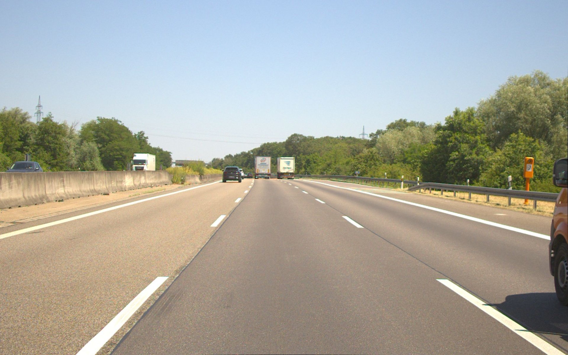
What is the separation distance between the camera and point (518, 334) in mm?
9408

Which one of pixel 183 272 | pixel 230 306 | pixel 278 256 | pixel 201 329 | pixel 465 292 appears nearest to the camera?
pixel 201 329

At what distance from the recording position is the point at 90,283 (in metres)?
12.6

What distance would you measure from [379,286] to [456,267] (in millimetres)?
2770

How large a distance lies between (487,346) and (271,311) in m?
2.58

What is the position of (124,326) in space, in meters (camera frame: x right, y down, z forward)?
(-1.45, 1.40, 9.38)

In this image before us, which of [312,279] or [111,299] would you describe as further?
[312,279]

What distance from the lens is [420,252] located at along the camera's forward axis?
17899 mm

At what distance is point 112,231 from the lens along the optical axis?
21.8m

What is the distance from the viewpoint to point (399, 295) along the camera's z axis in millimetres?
11912

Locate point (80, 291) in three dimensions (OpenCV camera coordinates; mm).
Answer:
(-2342, 1359, 11755)

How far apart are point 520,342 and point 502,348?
16.7 inches

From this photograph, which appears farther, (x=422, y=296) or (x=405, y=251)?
(x=405, y=251)

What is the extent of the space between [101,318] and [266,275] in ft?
14.2

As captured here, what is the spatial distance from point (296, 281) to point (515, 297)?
2.93 meters

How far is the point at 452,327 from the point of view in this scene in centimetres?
944

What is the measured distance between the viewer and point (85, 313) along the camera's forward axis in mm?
10090

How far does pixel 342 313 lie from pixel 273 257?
21.0 feet

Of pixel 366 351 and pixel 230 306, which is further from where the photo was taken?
pixel 230 306

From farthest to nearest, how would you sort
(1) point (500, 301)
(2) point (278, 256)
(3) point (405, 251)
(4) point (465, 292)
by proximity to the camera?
(3) point (405, 251)
(2) point (278, 256)
(4) point (465, 292)
(1) point (500, 301)

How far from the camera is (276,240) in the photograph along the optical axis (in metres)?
20.0

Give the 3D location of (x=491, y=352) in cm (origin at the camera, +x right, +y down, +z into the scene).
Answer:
(171, 144, 827)

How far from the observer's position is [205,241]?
19.6 meters
